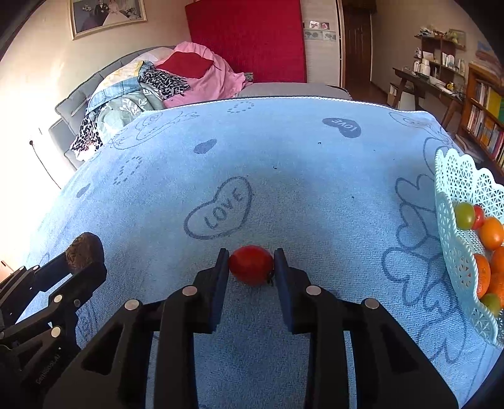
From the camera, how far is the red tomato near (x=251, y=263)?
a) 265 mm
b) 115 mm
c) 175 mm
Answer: b
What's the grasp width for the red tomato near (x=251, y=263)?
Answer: 27 mm.
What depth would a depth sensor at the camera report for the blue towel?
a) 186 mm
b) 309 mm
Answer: a
